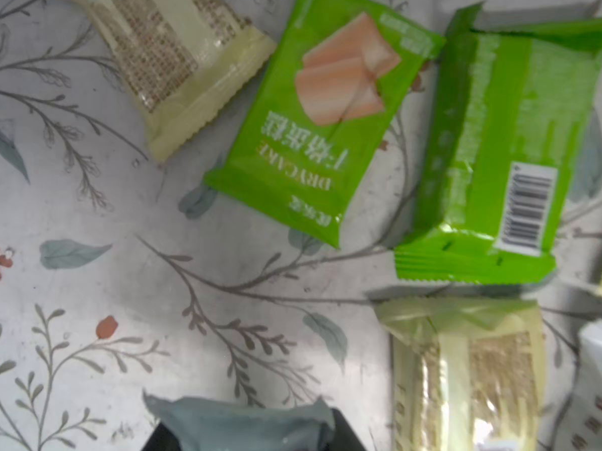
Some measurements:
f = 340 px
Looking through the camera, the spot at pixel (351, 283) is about 13.3 centimeters away.
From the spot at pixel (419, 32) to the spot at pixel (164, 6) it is 7.8 centimeters.
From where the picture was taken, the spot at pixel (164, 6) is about 10.0 centimeters away.
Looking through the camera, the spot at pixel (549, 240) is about 12.1 centimeters away.
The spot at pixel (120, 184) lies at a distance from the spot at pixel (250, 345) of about 7.8 centimeters.
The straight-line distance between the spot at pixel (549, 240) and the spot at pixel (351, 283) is 6.2 centimeters.
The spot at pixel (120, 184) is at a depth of 12.3 centimeters.
